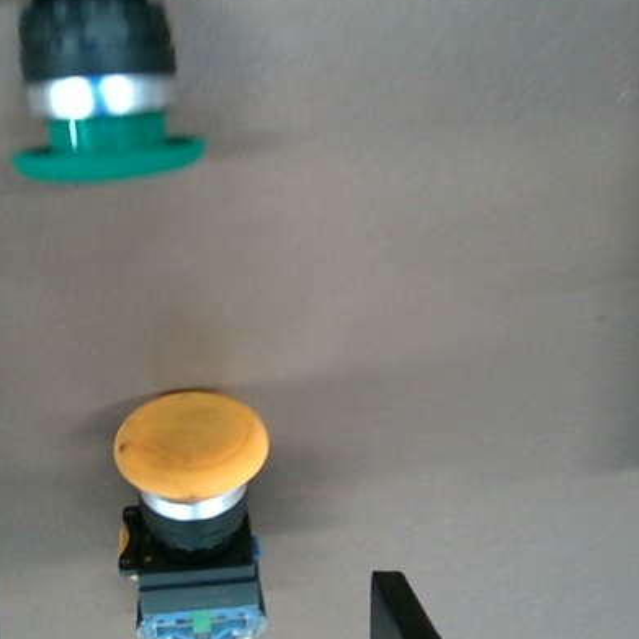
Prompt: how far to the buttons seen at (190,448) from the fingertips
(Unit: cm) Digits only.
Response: 3.8

